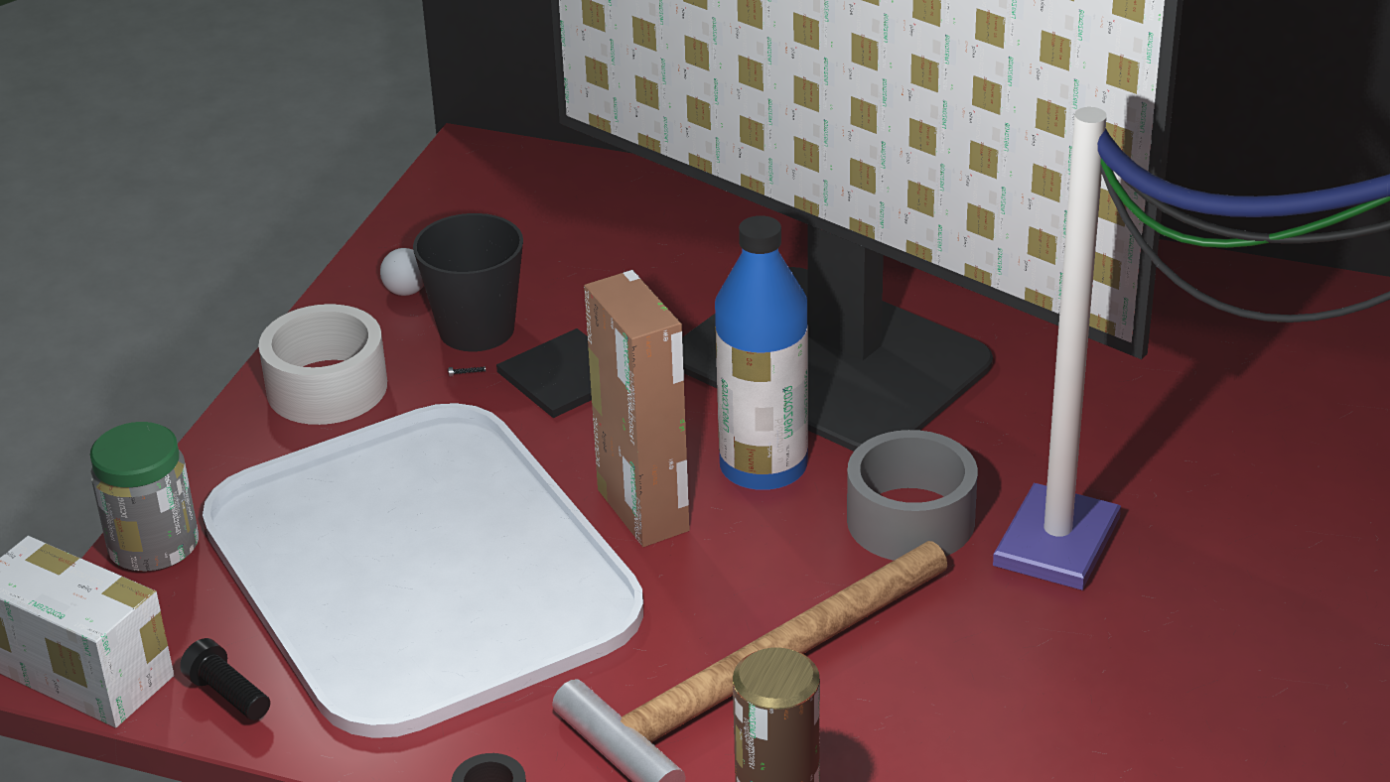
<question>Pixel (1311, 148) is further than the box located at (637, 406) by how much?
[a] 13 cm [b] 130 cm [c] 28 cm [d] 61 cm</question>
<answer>c</answer>
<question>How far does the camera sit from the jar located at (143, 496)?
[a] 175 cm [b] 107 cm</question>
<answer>a</answer>
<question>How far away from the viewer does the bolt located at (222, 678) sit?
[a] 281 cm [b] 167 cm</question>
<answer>b</answer>
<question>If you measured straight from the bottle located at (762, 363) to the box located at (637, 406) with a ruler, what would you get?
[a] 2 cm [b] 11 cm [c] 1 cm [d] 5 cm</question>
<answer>b</answer>
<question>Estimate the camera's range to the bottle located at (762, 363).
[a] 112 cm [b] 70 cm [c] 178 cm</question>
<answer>c</answer>
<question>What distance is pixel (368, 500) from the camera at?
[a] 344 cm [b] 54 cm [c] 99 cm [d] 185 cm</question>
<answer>d</answer>
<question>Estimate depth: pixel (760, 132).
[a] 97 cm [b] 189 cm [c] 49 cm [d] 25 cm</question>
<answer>b</answer>
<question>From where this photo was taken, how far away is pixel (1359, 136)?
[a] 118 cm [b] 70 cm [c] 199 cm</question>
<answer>c</answer>
